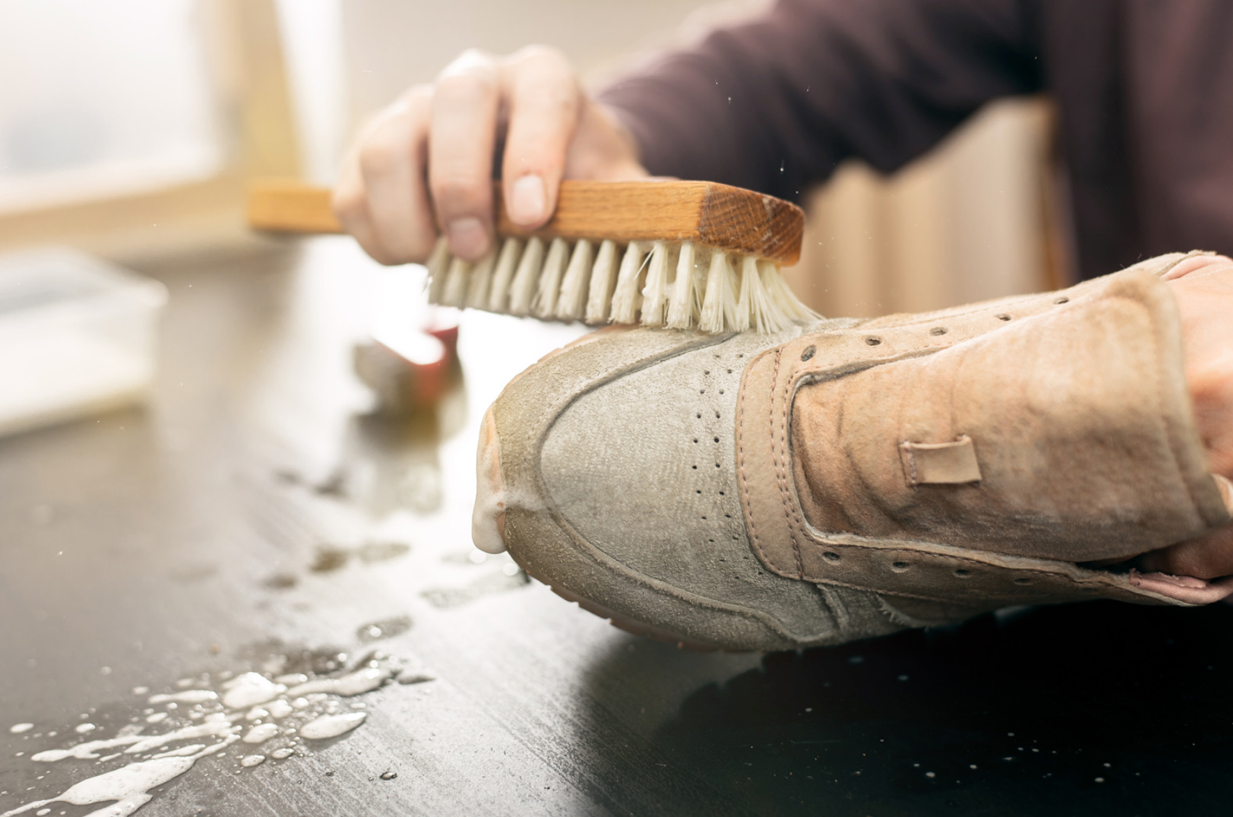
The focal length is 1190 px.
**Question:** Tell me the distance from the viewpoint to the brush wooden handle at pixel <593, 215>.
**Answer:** 38.0 centimetres or so.

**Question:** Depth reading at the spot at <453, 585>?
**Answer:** It's about 40.1 centimetres away.

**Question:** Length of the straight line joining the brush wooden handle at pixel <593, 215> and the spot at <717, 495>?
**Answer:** Estimated: 10.9 centimetres.

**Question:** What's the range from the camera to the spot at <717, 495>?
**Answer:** It's roughly 32.2 centimetres from the lens.

